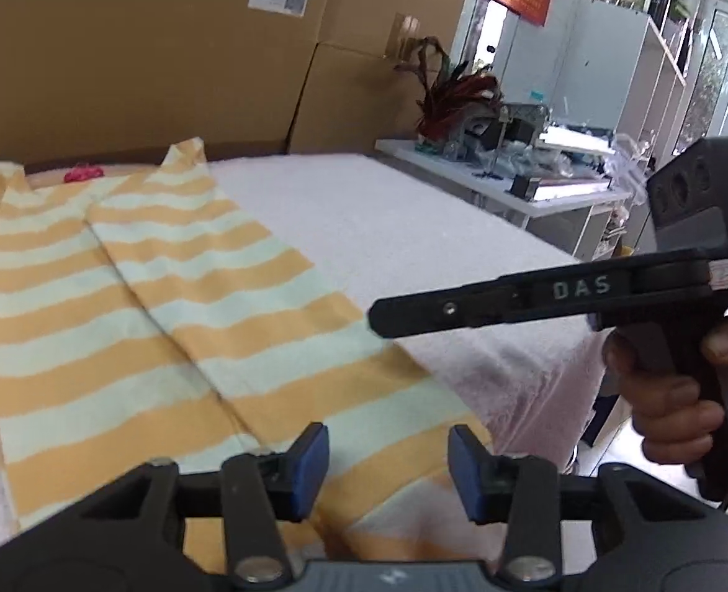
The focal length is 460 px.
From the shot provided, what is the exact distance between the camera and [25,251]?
0.815 ft

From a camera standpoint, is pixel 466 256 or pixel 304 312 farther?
pixel 466 256

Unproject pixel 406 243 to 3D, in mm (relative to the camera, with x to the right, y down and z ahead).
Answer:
(36, -45, 395)

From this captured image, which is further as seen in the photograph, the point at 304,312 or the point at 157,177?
the point at 157,177

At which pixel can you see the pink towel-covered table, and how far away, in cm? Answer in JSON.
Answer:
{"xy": [421, 232], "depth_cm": 42.5}

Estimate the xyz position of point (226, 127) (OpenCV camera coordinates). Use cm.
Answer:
(-17.1, -20.8, 52.7)

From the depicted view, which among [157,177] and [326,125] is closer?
[157,177]

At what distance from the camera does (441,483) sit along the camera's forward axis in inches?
6.94

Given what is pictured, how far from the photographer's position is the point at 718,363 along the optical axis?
155 mm

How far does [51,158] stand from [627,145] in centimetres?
107.8

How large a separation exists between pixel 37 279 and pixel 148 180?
165 mm

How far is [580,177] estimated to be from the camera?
0.792 meters

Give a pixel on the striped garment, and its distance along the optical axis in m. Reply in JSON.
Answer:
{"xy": [148, 337], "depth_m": 0.209}

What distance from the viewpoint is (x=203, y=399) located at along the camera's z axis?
0.601 feet

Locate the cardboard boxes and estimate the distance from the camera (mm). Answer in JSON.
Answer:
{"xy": [135, 33], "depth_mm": 377}

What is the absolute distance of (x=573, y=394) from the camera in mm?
336

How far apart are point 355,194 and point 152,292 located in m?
0.286

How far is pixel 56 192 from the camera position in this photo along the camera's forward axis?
34.0 cm

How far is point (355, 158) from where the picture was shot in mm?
622

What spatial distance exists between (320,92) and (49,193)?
0.385 meters
